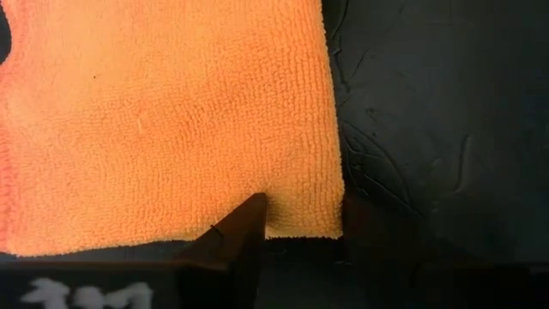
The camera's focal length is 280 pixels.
The end effector points straight at the orange towel seen at (168, 110) after shifting 0.058 m to the left and 0.032 m up.
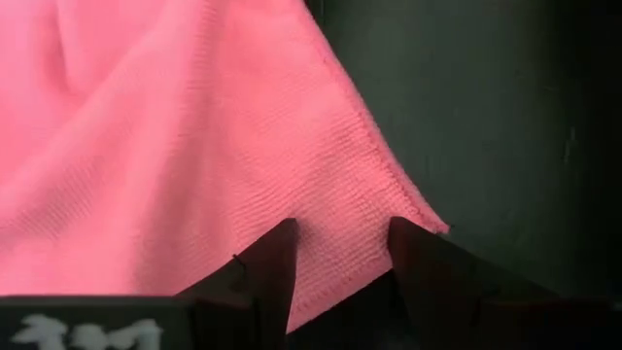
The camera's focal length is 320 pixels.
The end effector points straight at the cloth seen at (189, 131) after shifting 0.057 m to the left and 0.030 m up.
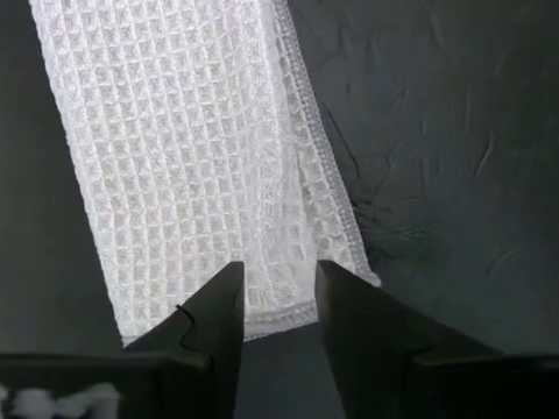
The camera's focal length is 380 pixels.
The end effector points straight at the cloth seen at (209, 175) after shifting 0.025 m to the left and 0.014 m up.
